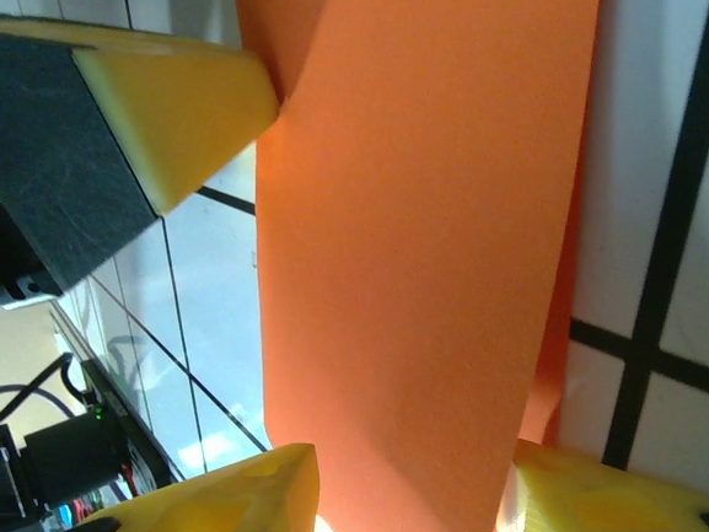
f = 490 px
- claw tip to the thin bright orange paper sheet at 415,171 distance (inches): 2.2
